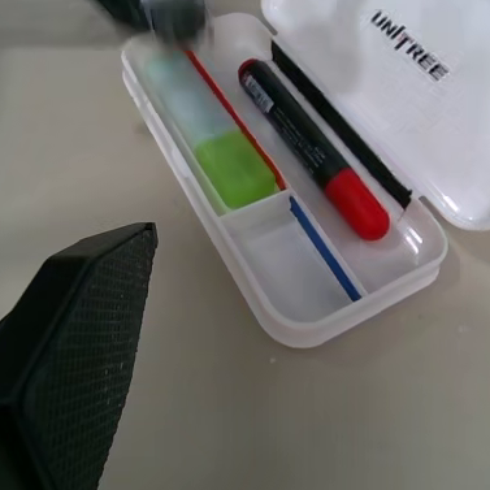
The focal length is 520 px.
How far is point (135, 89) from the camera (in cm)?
28.4
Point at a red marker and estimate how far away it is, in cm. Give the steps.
Position in the image: (328, 167)
Edge pixels: (300, 160), (327, 139)
Size in pixels = √((327 - 300)² + (160 - 139)²) = 34 px
True size ≈ 1.7 cm
Depth = focal length × true size / size in pixels = 520 × 1.7 / 34 = 26.0 cm
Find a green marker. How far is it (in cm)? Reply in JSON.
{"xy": [235, 169], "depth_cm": 24.2}
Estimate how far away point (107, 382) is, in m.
0.07
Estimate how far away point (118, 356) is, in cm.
8.1
